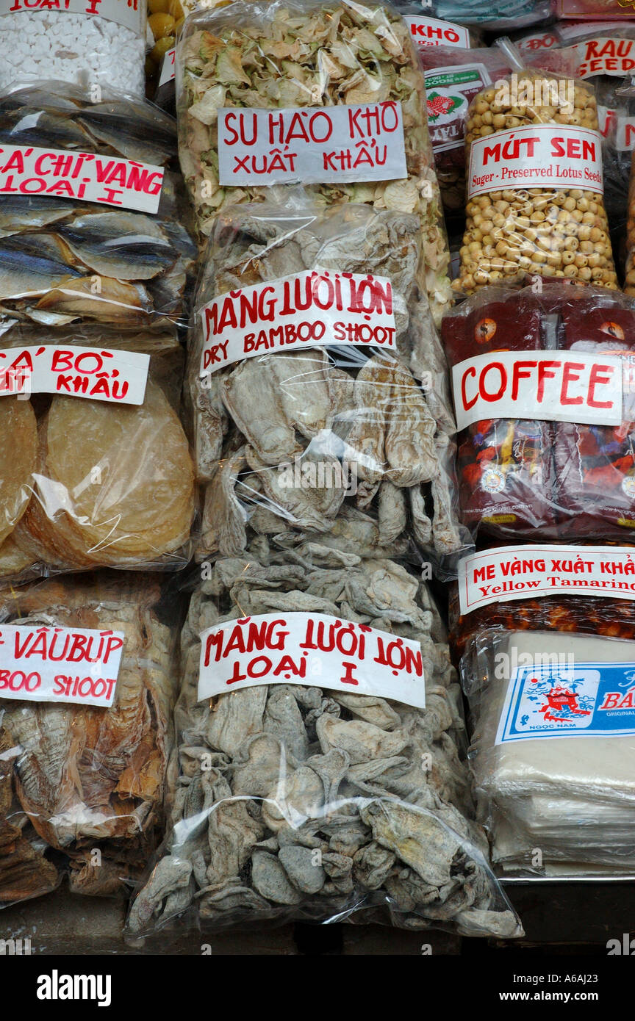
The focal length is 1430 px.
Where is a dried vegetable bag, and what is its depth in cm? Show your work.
Pixel: (317, 754)
Edge pixels: (290, 555), (342, 917)
Apparent size = sqrt((342 - 290)^2 + (917 - 555)^2) = 366 px
Real size ≈ 28.0 cm
Depth = focal length * real size / apparent size = 1430 * 28.0 / 366 = 109.4 cm
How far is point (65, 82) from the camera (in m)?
1.374
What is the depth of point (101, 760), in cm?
112.5
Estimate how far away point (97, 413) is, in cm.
122.1
